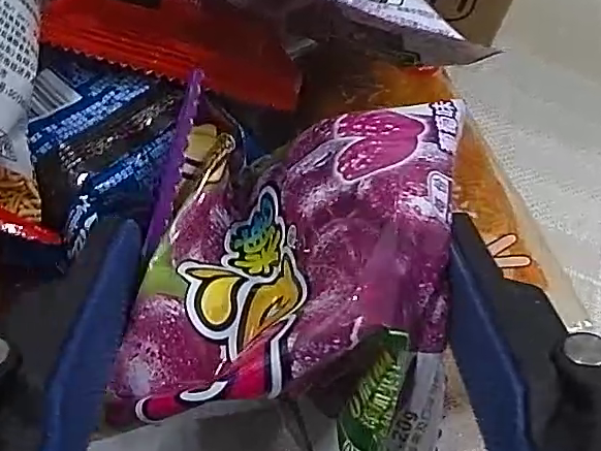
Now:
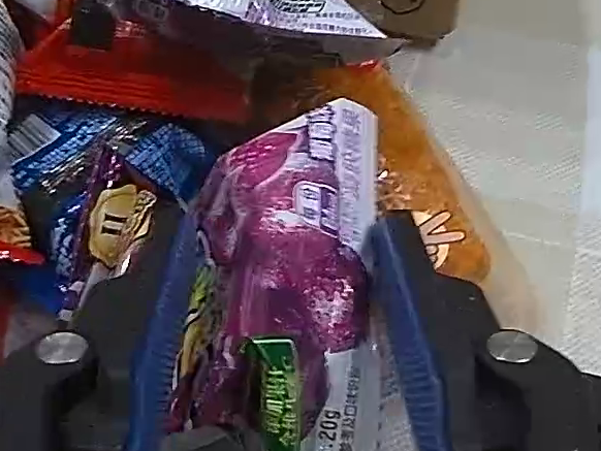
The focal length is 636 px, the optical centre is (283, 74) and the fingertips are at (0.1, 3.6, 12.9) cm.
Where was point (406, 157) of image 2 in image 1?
[470, 170]
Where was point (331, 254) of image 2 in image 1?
[443, 251]
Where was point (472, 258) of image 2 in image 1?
[538, 276]
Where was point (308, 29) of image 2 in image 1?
[394, 21]
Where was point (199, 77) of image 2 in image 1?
[252, 56]
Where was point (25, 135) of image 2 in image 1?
[40, 93]
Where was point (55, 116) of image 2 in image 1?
[76, 75]
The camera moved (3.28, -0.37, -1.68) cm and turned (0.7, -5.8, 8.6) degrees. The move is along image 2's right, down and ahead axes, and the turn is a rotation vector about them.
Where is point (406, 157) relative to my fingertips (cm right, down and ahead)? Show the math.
Match in image 1: (470, 170)
Lens distortion: small
With the camera's turn undone = (470, 170) rotated by (-0.7, 5.8, -8.6) degrees = (556, 147)
Disparity in x = 556 - 406 = 150 px
Pixels from centre = 556 - 283 = 273 px
Depth = (focal length * move right - pixels from centre * move ahead) / disparity = (636 * 3.28 - 273 * (-1.68)) / 150 = (2086.08 - (-458.64)) / 150 = 2544.72 / 150 = 17.0 cm
Right of the camera = (x - centre x) * depth / focal length = (406 - 283) * 17.0 / 636 = 3.3 cm
Down from the camera = (y - centre y) * depth / focal length = (157 - 74) * 17.0 / 636 = 2.2 cm
Offset = (right, down, depth) - fingertips = (3.3, 2.2, 17.0) - (0.1, 3.6, 12.9) = (3.2, -1.4, 4.1) cm
Would the fingertips close on that exact spot? no
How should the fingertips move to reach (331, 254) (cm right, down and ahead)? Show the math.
Match in image 1: (443, 251)
Lens distortion: small
With the camera's turn undone = (443, 251) rotated by (-0.7, 5.8, -8.6) degrees = (541, 234)
Disparity in x = 541 - 331 = 210 px
Pixels from centre = 541 - 283 = 258 px
Depth = (focal length * move right - pixels from centre * move ahead) / disparity = (636 * 3.28 - 258 * (-1.68)) / 210 = (2086.08 - (-433.44)) / 210 = 2519.52 / 210 = 12.0 cm
Right of the camera = (x - centre x) * depth / focal length = (331 - 283) * 12.0 / 636 = 0.9 cm
Down from the camera = (y - centre y) * depth / focal length = (254 - 74) * 12.0 / 636 = 3.4 cm
Offset = (right, down, depth) - fingertips = (0.9, 3.4, 12.0) - (0.1, 3.6, 12.9) = (0.8, -0.2, -0.9) cm
Would the fingertips close on that exact spot? yes
